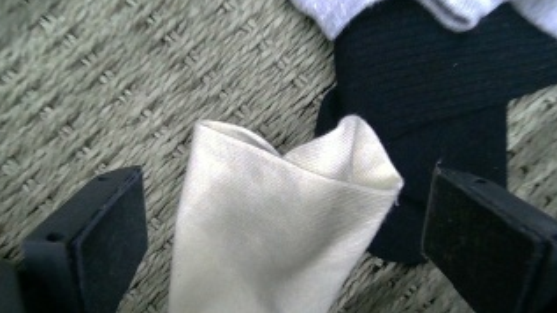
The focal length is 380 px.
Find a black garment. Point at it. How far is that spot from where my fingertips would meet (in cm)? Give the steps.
Where the fingertips would meet: at (294, 196), depth ≈ 11.2 cm
Black garment: at (429, 80), depth ≈ 14.0 cm
Ahead = object depth − fingertip depth = 14.0 − 11.2 = 2.8 cm
Right of the fingertips ≈ 5.3 cm
Down from the fingertips ≈ -4.3 cm
Straight-line distance = √(ahead² + right² + down²) = √(2.8² + 5.3² + (-4.3)²) = 7.4 cm
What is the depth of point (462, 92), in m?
0.141
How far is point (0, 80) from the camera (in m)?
0.146
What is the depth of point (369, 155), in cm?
12.9
